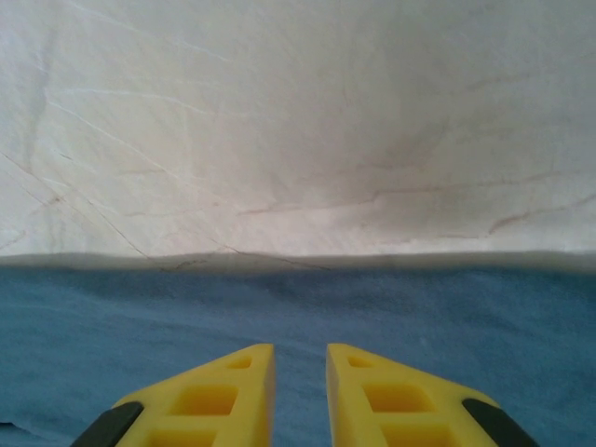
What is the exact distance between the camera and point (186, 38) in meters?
0.11

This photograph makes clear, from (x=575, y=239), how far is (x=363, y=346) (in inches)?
2.94

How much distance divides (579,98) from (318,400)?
13.8 centimetres

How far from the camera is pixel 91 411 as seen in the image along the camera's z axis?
21.1cm

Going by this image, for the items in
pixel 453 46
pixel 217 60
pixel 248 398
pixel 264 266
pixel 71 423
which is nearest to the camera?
pixel 248 398

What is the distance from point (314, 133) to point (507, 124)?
52 mm

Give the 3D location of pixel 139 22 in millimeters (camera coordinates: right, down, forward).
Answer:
(-49, -64, 114)

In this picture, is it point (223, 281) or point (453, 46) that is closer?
point (453, 46)

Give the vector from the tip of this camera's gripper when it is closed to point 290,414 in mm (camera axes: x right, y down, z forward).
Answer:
(-3, 49, 68)

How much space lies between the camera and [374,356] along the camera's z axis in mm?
81

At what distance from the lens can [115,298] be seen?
0.17 metres

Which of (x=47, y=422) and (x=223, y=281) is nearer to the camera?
(x=223, y=281)

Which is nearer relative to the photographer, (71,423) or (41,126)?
(41,126)

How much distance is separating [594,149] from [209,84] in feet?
0.35

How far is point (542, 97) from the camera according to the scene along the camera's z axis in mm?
89

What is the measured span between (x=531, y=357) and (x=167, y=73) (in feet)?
0.49

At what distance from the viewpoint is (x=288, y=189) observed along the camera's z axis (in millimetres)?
121

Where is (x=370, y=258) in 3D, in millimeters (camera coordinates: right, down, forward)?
(26, 11, 122)

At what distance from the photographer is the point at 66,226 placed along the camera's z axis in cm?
16.4

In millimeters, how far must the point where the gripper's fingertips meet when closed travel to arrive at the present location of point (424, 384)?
34

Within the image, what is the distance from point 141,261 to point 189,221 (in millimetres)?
36

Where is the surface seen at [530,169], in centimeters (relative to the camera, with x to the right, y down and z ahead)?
(6.3, -1.5, 9.6)

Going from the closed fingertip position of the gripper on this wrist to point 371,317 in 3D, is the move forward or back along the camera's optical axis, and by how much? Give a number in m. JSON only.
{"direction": "forward", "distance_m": 0.036}

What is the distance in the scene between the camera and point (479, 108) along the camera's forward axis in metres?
0.09

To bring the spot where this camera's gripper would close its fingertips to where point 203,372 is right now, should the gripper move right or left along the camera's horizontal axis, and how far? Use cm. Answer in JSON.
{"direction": "left", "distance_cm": 2.0}

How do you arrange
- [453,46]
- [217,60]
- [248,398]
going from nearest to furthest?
[248,398], [453,46], [217,60]

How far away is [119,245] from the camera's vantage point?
158 millimetres
